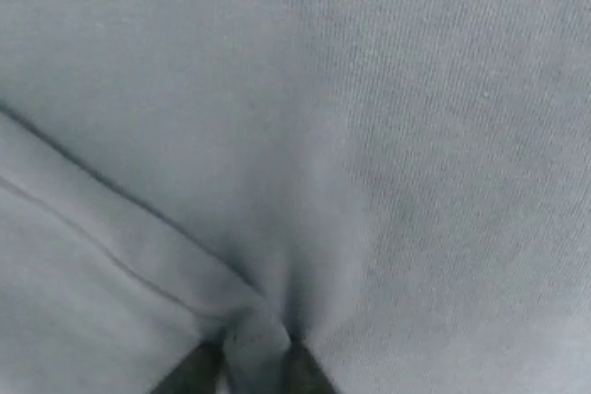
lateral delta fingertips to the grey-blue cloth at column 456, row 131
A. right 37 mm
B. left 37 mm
A

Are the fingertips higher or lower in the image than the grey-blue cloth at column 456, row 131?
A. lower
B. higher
A

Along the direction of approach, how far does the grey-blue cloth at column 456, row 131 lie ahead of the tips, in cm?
1.1 cm

